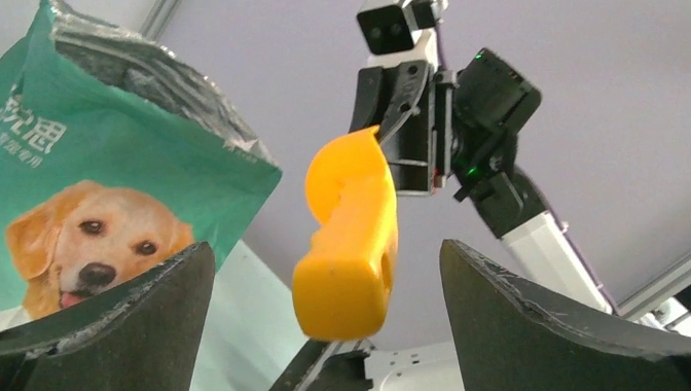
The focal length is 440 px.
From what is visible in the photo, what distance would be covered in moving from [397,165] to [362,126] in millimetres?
39

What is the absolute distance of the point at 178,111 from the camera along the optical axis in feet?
1.10

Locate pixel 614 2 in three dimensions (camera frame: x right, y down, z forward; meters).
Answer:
(0.409, -0.294, 0.683)

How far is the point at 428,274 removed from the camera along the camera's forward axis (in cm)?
86.1

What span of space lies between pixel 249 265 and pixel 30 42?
2.069ft

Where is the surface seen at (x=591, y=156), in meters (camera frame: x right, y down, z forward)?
(0.401, -0.063, 0.732)

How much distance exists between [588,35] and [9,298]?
798 mm

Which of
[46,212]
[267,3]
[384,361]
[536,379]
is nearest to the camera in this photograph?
[536,379]

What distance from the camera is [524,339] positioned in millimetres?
87

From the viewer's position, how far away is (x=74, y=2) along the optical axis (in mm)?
762

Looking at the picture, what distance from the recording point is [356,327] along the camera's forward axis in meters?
0.11

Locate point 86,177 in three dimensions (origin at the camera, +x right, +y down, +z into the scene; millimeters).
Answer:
(-158, -11, 264)

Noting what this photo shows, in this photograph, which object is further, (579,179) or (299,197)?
(299,197)

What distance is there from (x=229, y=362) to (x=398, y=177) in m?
0.46

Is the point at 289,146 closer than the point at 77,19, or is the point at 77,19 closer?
the point at 77,19

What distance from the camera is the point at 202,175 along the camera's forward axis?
294 mm

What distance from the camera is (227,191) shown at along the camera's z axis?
30.6 cm

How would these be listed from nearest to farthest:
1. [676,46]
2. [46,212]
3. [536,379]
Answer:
[536,379] < [46,212] < [676,46]

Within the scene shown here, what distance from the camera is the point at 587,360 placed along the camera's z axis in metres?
0.07

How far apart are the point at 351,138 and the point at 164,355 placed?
0.15m

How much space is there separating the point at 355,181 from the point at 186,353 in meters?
0.11

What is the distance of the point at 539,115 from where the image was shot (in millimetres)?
740

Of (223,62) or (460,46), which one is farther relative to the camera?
(223,62)
